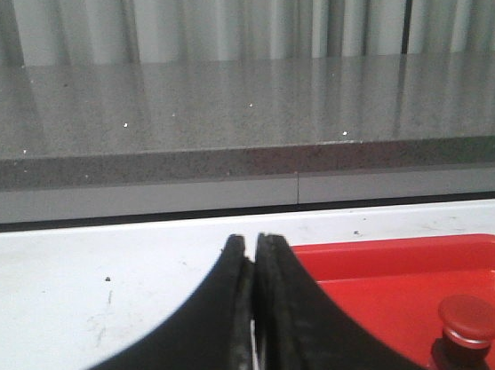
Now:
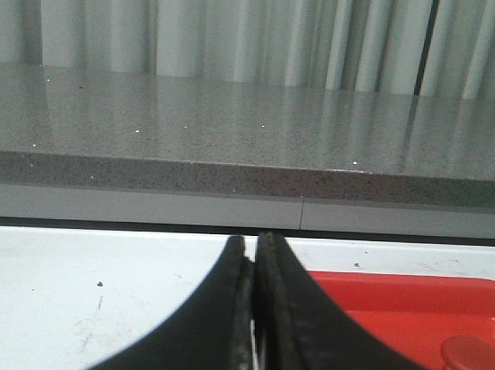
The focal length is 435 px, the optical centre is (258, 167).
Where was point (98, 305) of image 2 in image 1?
[108, 300]
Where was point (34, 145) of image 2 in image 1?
[24, 151]
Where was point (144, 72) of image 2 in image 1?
[128, 61]
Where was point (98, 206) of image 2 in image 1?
[96, 203]
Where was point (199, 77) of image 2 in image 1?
[184, 61]
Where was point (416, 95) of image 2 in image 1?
[403, 54]
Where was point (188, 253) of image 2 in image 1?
[190, 240]
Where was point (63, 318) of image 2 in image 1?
[74, 317]
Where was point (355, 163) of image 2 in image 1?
[345, 133]
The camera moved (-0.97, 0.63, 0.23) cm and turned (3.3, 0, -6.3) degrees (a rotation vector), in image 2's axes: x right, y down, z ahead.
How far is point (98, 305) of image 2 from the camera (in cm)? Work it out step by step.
Same point in image 1: (108, 300)
Lens distortion: small
Corrected for the turn = (108, 300) rotated by (-3.3, 0, 6.3) degrees = (90, 310)
Parallax in x = 90 - 98 = -8 px, too small to triangulate
Estimated depth ≈ 40.5 cm
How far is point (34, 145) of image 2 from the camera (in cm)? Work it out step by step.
Same point in image 1: (24, 151)
Lens distortion: small
Corrected for the turn = (24, 151) rotated by (-3.3, 0, 6.3) degrees = (26, 150)
Parallax in x = 26 - 34 = -8 px, too small to triangulate
Estimated depth ≈ 52.2 cm
